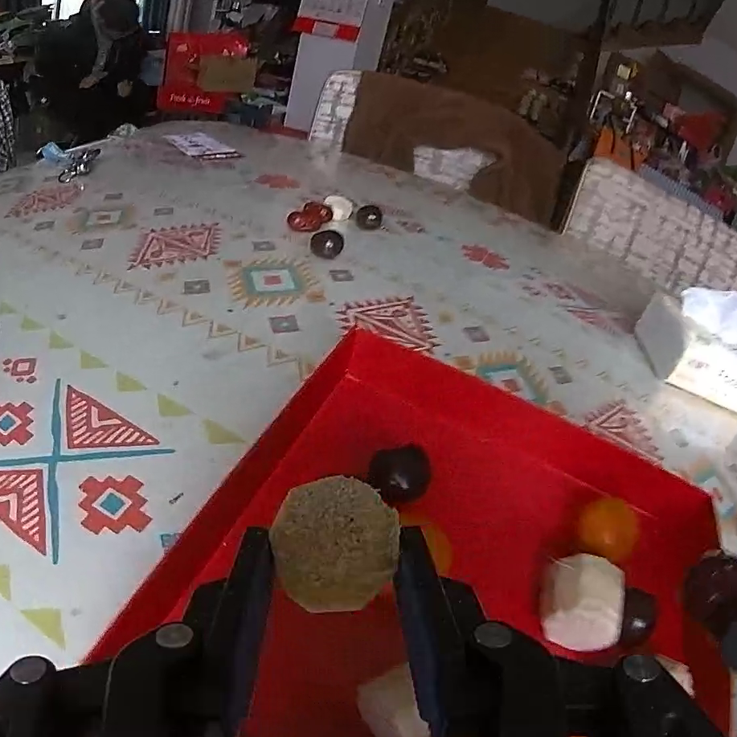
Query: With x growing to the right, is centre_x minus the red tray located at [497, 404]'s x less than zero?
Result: yes
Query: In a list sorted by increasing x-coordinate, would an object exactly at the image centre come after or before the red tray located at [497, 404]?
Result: before
